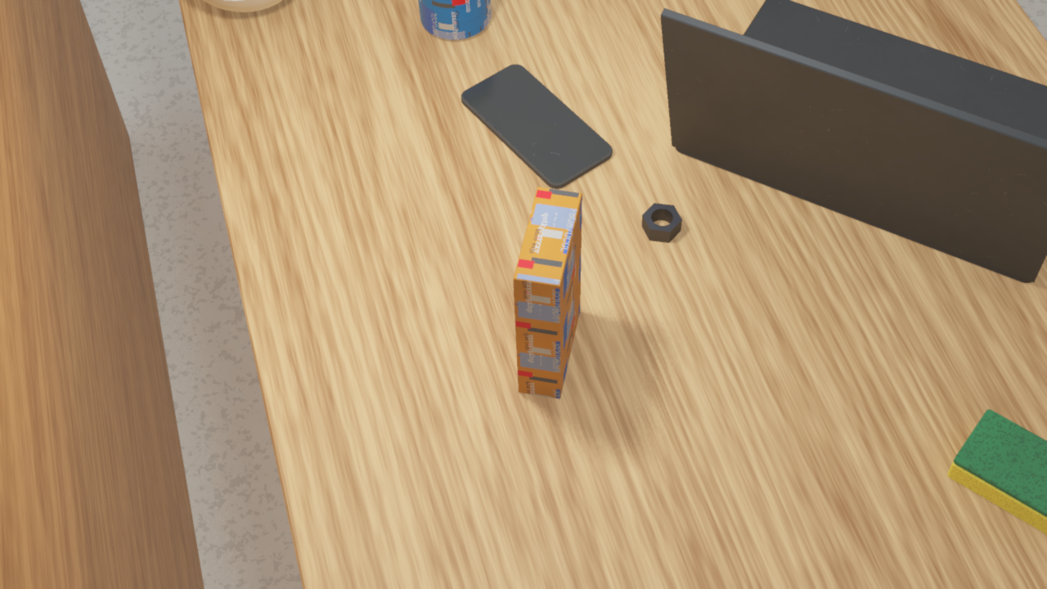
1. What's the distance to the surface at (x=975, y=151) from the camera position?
1120mm.
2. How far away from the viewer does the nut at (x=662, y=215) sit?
1315mm.
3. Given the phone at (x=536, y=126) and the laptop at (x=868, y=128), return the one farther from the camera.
The phone.
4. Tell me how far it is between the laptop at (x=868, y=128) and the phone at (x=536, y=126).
350mm.
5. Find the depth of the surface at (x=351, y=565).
1119mm.
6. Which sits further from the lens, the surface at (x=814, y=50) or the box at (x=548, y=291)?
The surface at (x=814, y=50).
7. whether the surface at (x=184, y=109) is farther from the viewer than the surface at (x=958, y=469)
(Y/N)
Y.
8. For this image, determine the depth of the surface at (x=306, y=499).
1155mm.
